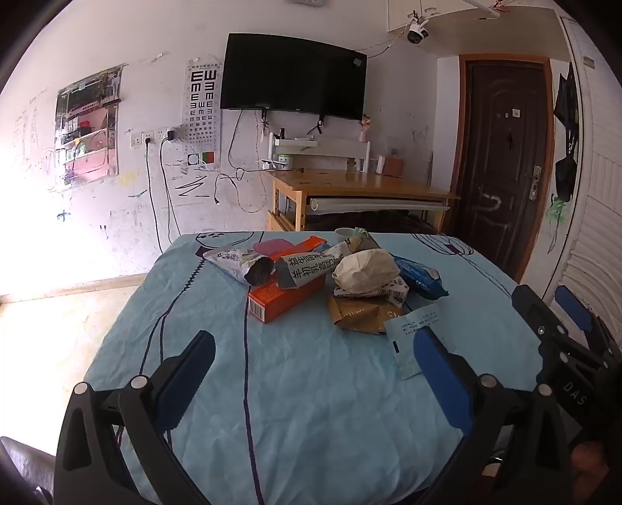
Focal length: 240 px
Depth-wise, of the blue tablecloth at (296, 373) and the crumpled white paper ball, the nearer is the blue tablecloth.
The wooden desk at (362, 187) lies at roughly 42 inches from the camera.
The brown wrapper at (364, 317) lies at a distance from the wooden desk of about 39 inches.
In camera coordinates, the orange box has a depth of 9 inches.
